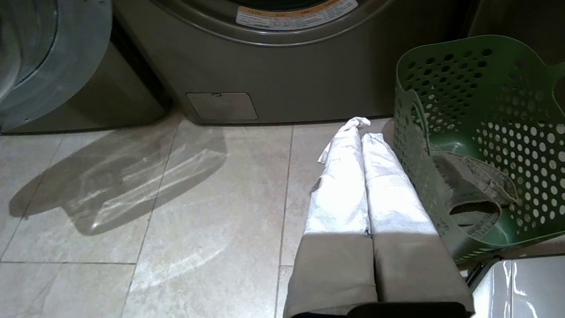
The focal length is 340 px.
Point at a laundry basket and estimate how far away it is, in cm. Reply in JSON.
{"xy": [479, 112], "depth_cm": 78.7}
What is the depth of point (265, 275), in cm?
73.8
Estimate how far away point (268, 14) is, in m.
0.632
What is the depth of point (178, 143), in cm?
92.4
